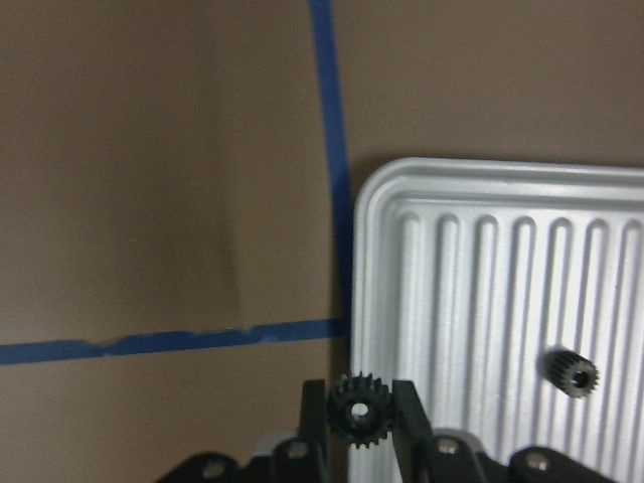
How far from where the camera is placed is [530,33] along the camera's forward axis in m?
0.23

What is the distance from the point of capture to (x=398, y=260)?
9.22 inches

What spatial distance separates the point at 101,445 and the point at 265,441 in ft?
0.54

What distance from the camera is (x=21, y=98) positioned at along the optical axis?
0.21m

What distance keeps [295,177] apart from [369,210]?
0.04 m

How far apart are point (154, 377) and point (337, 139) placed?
14.9 centimetres

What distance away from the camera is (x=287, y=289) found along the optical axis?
0.766 ft

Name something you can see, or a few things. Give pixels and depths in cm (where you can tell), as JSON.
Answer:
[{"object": "tray", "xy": [363, 253], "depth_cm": 22.7}, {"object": "small black bearing gear", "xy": [351, 426]}]

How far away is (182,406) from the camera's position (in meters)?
0.24

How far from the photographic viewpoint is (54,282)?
0.22 m

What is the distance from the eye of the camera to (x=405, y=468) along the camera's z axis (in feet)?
0.35

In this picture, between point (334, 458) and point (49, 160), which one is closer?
point (334, 458)

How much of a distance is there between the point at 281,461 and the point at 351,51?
18.2cm

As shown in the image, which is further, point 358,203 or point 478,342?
point 478,342

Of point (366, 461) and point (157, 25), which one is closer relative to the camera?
point (157, 25)

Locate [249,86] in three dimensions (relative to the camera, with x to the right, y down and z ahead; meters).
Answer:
(-0.035, -0.073, 0.219)

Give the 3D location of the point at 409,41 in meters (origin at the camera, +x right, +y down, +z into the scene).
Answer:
(0.041, -0.095, 0.223)

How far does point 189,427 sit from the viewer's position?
0.24 m
